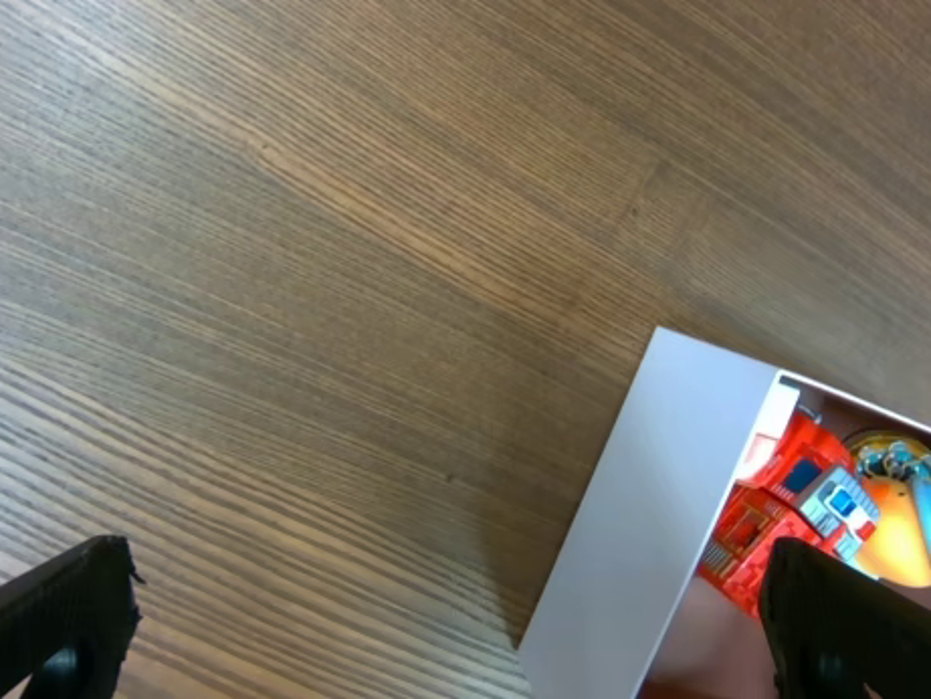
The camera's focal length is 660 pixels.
Operator: Distance between end-effector fingertips and the red block toy at pixel (x=796, y=518)?
A. 37 cm
B. 24 cm
Robot: B. 24 cm
Operator: How far is the duck toy at pixel (x=905, y=528) from where the fingertips are?
A. 28 cm
B. 77 cm
C. 47 cm
Robot: A. 28 cm
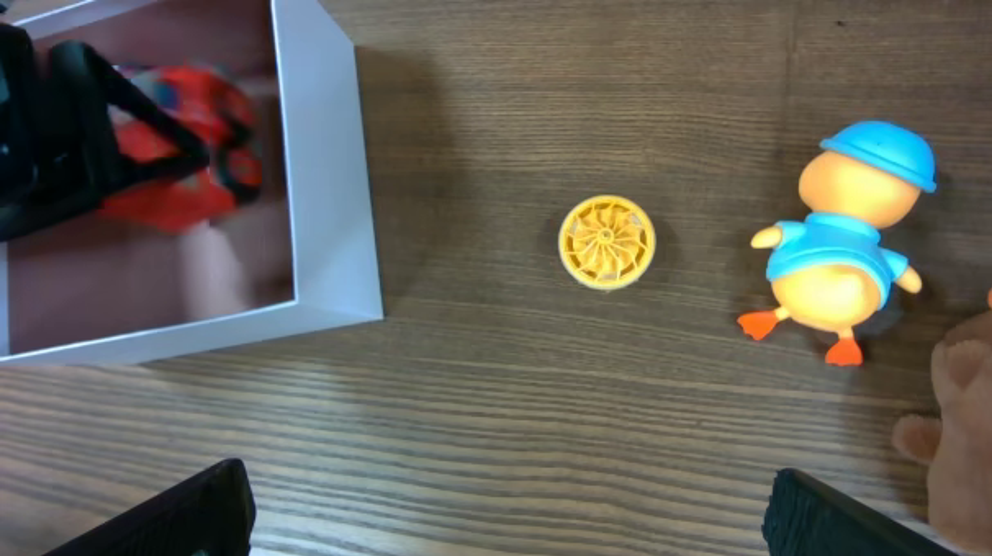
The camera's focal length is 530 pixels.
Operator: Distance between end-effector fingertips and the brown plush?
A. 37 cm
B. 15 cm
C. 9 cm
D. 24 cm
Robot: D. 24 cm
Operator: How far is the yellow disc from where the fingertips are?
A. 9 cm
B. 21 cm
C. 13 cm
Robot: B. 21 cm
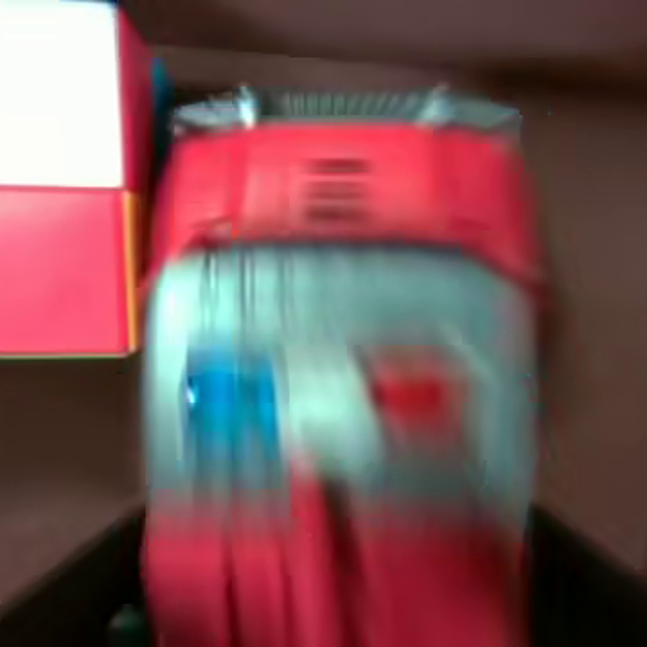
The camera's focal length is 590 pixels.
Operator: Distance between end-effector fingertips and the red toy vehicle at pixel (x=338, y=360)?
A. 4 cm
B. 2 cm
C. 8 cm
Robot: A. 4 cm
